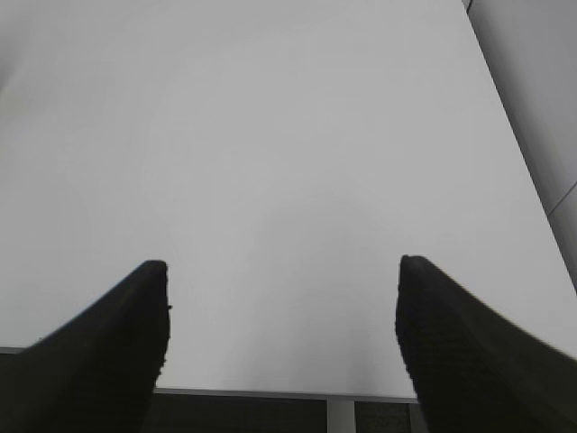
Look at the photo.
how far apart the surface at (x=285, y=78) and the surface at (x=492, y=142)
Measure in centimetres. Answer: Measured point to point, the surface at (x=285, y=78) and the surface at (x=492, y=142) are 25.6 centimetres apart.
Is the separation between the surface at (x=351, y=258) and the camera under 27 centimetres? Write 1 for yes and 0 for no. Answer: 0
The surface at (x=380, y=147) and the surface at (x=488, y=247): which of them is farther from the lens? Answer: When the surface at (x=380, y=147) and the surface at (x=488, y=247) are compared by camera distance, the farther is the surface at (x=380, y=147).
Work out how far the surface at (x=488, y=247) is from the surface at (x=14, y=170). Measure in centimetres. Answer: The actual distance between the surface at (x=488, y=247) and the surface at (x=14, y=170) is close to 46.9 centimetres.
